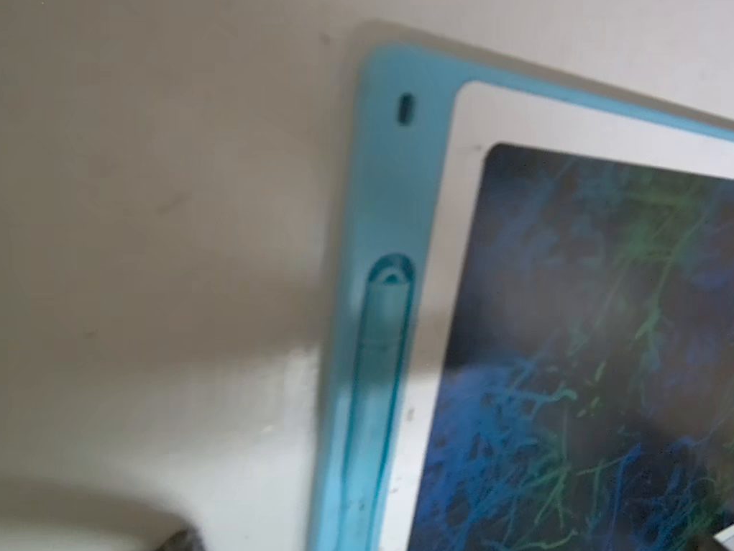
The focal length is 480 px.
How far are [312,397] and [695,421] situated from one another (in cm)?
15.2

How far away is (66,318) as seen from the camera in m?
0.077

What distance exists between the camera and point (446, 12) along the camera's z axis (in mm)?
79

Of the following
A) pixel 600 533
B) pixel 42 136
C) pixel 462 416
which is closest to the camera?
pixel 42 136

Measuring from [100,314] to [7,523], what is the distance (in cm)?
3.6

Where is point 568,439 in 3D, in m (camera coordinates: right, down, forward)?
(0.060, 0.045, 0.134)

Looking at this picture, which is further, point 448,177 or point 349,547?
point 349,547

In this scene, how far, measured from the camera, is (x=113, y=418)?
0.279 feet

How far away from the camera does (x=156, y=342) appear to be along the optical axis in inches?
3.27

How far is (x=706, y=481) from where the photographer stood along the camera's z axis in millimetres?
193

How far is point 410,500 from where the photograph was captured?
116mm

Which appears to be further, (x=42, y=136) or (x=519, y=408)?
(x=519, y=408)

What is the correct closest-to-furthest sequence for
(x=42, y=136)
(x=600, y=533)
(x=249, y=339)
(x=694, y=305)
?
1. (x=42, y=136)
2. (x=249, y=339)
3. (x=694, y=305)
4. (x=600, y=533)

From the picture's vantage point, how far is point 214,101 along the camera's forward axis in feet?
0.239

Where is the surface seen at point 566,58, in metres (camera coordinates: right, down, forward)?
(0.039, -0.040, 0.090)

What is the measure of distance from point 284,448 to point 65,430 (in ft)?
0.119

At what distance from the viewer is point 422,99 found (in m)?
0.079

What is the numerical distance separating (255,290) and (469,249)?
0.134 feet

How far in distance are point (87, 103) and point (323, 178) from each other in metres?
0.032

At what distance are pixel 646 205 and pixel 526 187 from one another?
1.54 inches

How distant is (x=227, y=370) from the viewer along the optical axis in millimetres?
90

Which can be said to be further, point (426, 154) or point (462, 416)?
point (462, 416)

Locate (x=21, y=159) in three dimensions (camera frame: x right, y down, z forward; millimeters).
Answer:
(-42, -13, 68)
